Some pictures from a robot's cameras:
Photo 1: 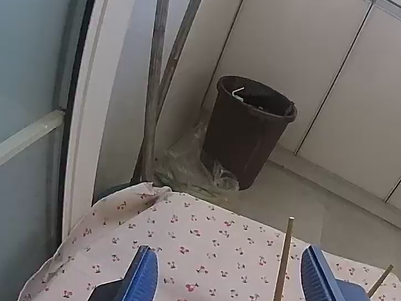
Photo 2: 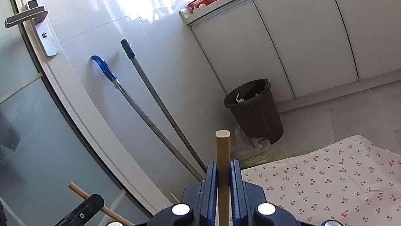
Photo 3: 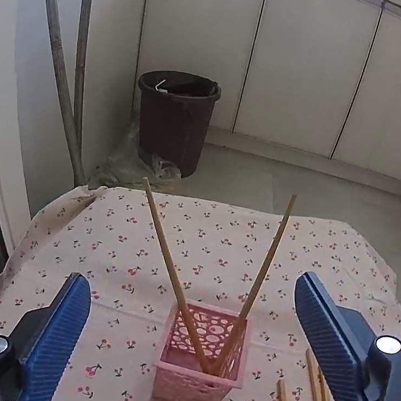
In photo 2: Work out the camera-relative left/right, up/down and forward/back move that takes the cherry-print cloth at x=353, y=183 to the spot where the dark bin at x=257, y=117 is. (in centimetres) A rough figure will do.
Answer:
13 cm to the left, 15 cm up, 64 cm forward.
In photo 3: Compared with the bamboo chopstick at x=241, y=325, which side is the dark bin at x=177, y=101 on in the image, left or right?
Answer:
Left.
